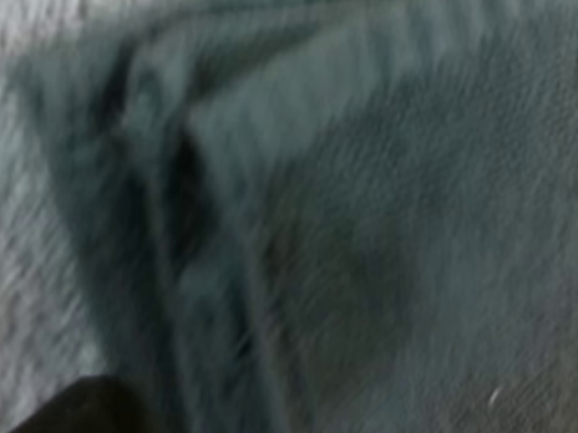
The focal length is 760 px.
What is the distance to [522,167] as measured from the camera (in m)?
0.161

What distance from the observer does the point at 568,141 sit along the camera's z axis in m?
0.173

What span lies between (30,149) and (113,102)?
12 mm

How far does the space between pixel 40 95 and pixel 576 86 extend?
127 millimetres

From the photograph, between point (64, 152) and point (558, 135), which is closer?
point (64, 152)

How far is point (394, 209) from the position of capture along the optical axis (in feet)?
0.428

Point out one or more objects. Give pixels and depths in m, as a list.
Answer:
- towel [417, 220]: 0.135 m

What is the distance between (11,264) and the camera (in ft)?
0.299

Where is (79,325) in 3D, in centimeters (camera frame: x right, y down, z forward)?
(-2.7, 1.4, 9.9)

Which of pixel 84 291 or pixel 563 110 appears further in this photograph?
pixel 563 110

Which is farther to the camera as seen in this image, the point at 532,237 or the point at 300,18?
the point at 532,237

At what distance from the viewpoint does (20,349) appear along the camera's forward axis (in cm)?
9.3

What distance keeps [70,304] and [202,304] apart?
0.065ft

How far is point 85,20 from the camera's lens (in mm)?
95

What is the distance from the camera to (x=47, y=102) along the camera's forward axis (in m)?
0.093

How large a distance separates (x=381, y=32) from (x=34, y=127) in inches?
2.40

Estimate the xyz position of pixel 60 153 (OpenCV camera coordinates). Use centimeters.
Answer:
(-2.8, -0.8, 9.5)

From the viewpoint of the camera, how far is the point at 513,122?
15.7cm
